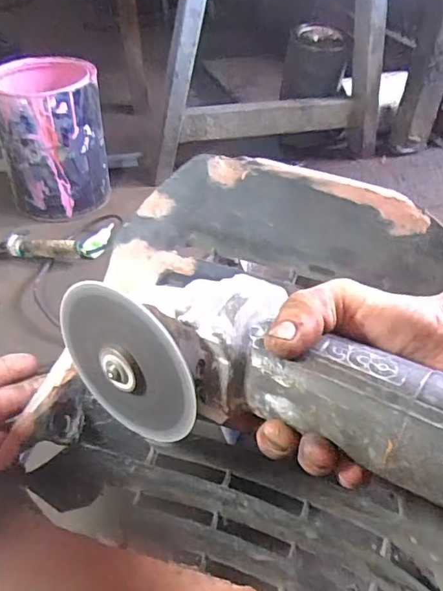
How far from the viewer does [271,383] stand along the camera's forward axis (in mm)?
261

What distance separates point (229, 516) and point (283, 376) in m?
0.158

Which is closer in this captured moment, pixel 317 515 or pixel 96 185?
pixel 317 515

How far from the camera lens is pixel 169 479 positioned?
1.160ft

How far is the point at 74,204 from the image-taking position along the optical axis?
2.634 feet

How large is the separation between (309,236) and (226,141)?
586mm

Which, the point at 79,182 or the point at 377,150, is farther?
the point at 377,150

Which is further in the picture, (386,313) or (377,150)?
(377,150)

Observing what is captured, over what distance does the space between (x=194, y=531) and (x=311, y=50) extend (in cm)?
80.0

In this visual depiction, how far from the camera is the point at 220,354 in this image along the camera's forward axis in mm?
263

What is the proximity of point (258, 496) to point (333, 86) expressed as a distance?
0.828 m

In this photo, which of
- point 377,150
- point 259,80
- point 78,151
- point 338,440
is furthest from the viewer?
point 259,80

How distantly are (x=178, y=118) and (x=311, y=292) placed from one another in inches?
25.57

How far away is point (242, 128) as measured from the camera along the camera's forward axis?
88.8cm

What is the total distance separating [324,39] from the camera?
0.899 meters

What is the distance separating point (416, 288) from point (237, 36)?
110.4 cm

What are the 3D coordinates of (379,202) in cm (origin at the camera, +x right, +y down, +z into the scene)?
(9.8, -5.8, 34.2)

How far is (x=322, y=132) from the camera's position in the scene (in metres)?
0.941

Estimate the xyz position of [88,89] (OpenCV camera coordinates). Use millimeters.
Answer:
(-188, -288, 729)

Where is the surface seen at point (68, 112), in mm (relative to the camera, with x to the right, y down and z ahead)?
(-213, -252, 714)

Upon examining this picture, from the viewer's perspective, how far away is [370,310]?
270 mm

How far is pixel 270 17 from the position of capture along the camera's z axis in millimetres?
1228

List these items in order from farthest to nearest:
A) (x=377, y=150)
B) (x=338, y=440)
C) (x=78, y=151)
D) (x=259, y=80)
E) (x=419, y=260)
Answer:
1. (x=259, y=80)
2. (x=377, y=150)
3. (x=78, y=151)
4. (x=419, y=260)
5. (x=338, y=440)
